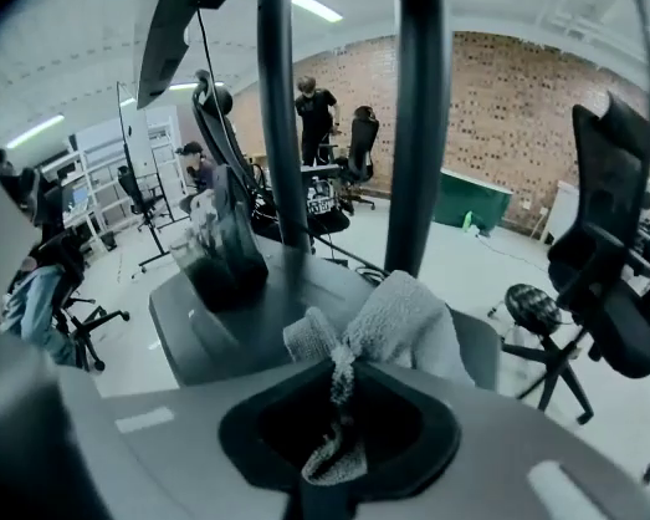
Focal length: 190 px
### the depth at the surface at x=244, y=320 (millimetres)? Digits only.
205

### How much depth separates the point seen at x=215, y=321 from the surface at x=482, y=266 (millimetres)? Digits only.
1014

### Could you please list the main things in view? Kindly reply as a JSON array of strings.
["cloth", "office chairs", "people", "brick wall", "shelving", "ceiling lights", "cables", "green container"]

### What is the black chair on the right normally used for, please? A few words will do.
Sitting at a desk

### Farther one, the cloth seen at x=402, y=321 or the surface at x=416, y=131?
surface at x=416, y=131

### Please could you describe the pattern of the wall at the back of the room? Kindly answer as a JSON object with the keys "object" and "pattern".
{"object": "wall", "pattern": "brickwork with scattered darker bricks"}

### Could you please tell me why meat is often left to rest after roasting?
Resting helps the meat keep its juices when it is sliced.

